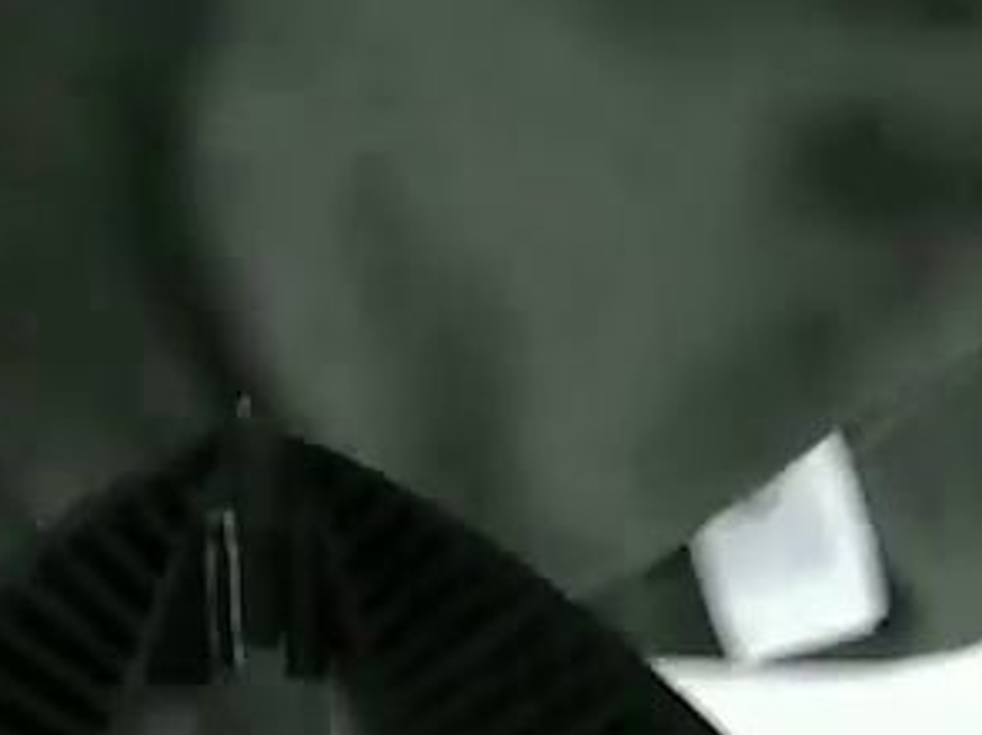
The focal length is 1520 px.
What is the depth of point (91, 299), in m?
0.166
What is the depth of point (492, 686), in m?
0.097
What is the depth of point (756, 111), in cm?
15.6
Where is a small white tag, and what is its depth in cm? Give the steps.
Position in the image: (793, 572)
Endpoints: (703, 583), (871, 527)
Apparent size = sqrt((871 - 703)**2 + (583 - 527)**2) = 177 px
True size ~ 1.8 cm
Distance = focal length * true size / apparent size = 1520 * 1.8 / 177 = 15.5 cm
